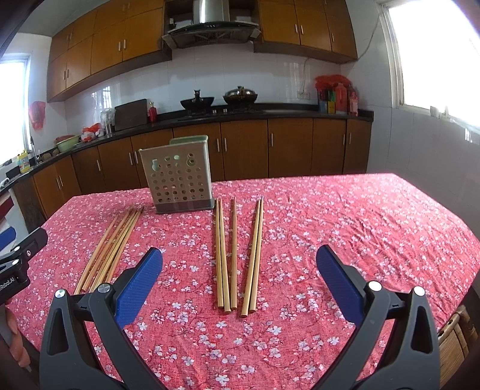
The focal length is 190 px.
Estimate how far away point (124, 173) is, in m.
1.40
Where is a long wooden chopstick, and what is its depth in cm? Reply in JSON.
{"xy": [247, 294], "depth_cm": 19.3}
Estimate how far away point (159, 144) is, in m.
1.35
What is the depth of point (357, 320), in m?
0.05
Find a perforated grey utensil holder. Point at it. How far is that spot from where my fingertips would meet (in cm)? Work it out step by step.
Where the fingertips would meet: pixel (241, 246), depth ≈ 12.9 cm
Perforated grey utensil holder: pixel (177, 168), depth ≈ 32.9 cm
Forward = object depth - fingertip depth = 32.9 - 12.9 = 20.0 cm
Right of the fingertips ≈ -11.7 cm
Down from the fingertips ≈ -8.6 cm
Total distance = sqrt(forward^2 + right^2 + down^2) = sqrt(20.0^2 + (-11.7)^2 + (-8.6)^2) = 24.7 cm
